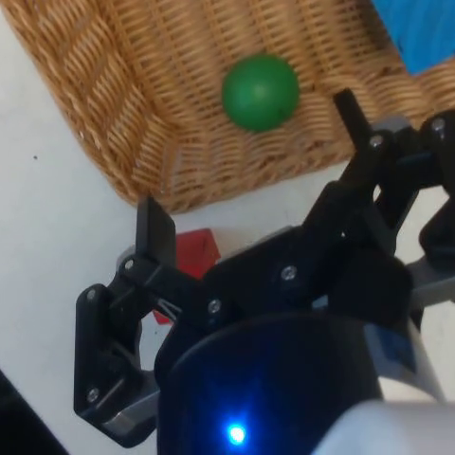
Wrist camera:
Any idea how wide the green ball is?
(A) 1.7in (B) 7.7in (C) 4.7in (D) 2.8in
A
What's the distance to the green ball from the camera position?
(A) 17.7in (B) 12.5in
B
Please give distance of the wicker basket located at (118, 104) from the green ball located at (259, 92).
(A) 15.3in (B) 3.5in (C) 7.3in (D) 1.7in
B
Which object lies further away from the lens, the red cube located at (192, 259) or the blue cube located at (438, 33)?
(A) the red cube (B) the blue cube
A
